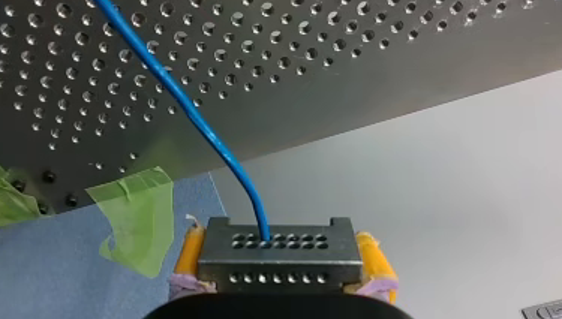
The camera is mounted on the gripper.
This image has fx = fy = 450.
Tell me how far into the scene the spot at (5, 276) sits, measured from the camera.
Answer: 20.6 in.
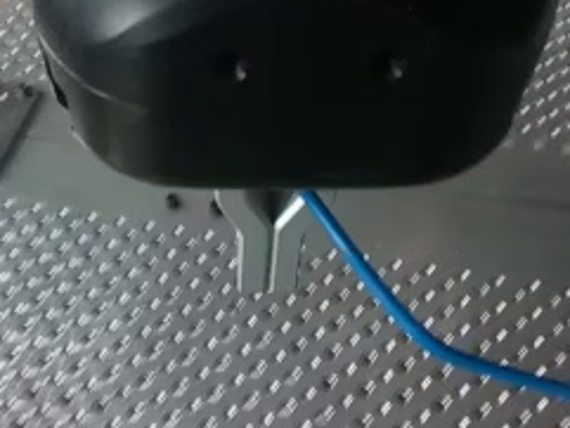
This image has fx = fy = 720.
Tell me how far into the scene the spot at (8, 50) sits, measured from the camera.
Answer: 22.9 in.
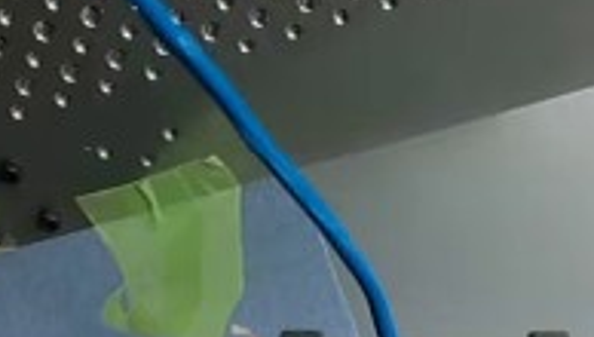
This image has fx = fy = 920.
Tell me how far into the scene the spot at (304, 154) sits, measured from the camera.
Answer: 16.5 in.
